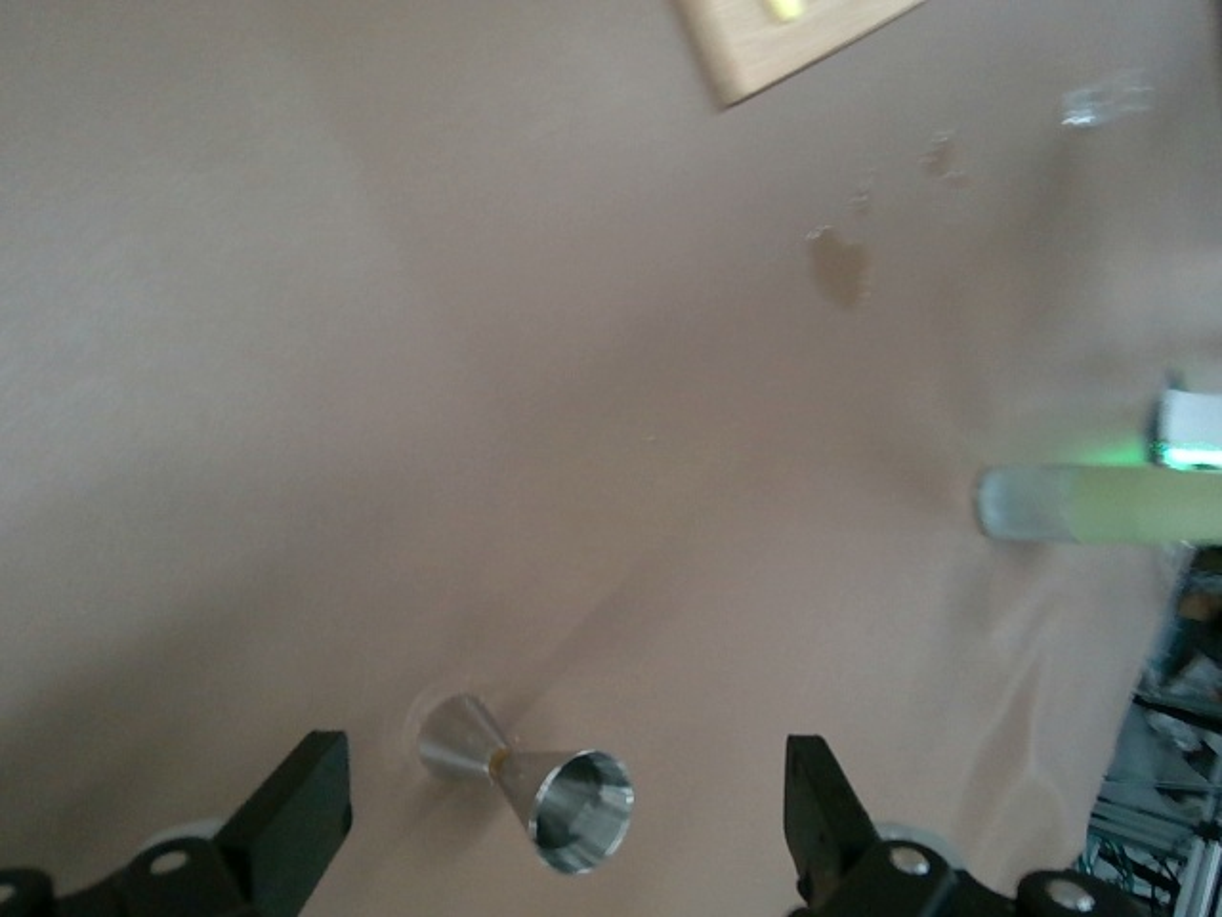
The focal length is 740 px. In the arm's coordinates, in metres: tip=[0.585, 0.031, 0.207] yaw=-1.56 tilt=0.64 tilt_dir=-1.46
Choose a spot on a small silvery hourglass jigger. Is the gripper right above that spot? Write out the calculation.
Small silvery hourglass jigger: pixel (569, 797)
Going straight down, the gripper lands at: (315, 598)
Offset right in the picture ≈ 0.092 m
Offset up in the picture ≈ -0.095 m
Picture right, in the arm's axes = (cos(yaw), sin(yaw)) = (cos(-1.56), sin(-1.56)) = (0.011, -1.000)
Picture up, in the arm's axes = (-sin(yaw), cos(yaw)) = (1.000, 0.011)
Move = offset right × picture right + offset up × picture up = 0.092 × (0.011, -1.000) + (-0.095) × (1.000, 0.011) = (-0.094, -0.093) m
Target = tip + move = (0.585, 0.031) + (-0.094, -0.093) = (0.491, -0.062) m
Length of the move = √((-0.094)² + (-0.093)²) = 0.132 m
Lined up (within 0.02 m)? 0.132 ≥ 0.02, so no
